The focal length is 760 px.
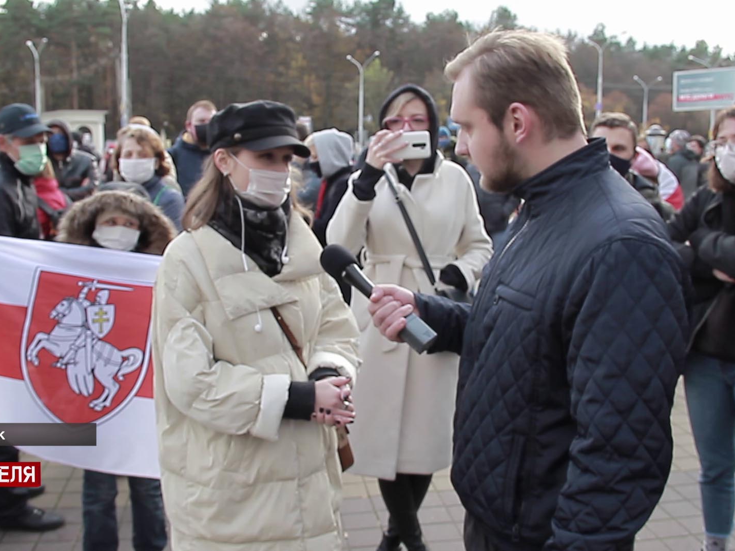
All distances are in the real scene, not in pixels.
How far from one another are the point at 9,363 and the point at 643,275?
3.15 metres

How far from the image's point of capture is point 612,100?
72972 millimetres

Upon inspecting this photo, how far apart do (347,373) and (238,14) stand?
77.0 metres

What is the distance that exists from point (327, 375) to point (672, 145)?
11085mm

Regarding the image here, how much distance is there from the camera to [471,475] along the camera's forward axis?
69.5 inches

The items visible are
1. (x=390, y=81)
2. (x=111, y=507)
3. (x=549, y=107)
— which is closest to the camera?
(x=549, y=107)

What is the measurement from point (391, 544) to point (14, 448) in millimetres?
2031

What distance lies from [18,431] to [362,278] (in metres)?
2.30

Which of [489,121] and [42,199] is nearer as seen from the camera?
[489,121]

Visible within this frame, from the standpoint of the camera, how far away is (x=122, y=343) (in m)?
3.50

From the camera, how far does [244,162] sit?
8.27 feet

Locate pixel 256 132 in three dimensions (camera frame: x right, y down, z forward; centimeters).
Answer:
(-37, -48, 251)

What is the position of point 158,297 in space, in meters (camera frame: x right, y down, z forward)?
(-0.65, 0.07, 2.35)

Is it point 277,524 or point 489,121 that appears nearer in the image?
point 489,121

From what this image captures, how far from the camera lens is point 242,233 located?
97.4 inches

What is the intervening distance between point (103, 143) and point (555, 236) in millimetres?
45748

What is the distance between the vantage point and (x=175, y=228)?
4.50 meters

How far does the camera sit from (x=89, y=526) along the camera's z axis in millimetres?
3263

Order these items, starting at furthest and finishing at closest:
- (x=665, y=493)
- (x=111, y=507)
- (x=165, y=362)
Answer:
(x=665, y=493)
(x=111, y=507)
(x=165, y=362)

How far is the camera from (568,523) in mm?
1466

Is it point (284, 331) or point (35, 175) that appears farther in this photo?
point (35, 175)

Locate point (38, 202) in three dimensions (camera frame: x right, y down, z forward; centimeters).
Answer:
(-210, -47, 483)

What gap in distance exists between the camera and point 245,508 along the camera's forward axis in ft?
7.74
